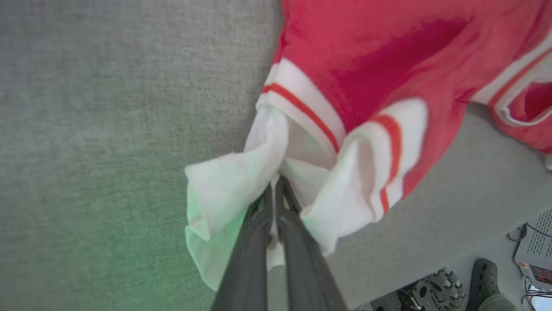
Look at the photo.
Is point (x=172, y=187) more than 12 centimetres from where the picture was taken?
No
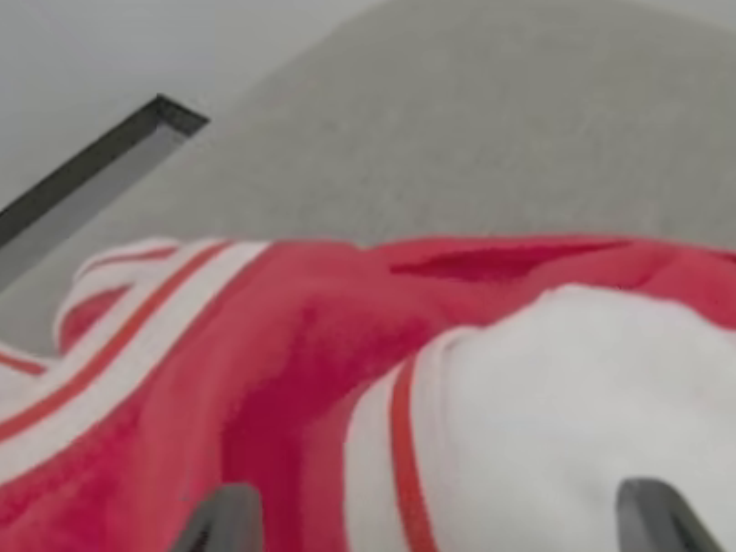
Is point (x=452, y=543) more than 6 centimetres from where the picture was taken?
Yes
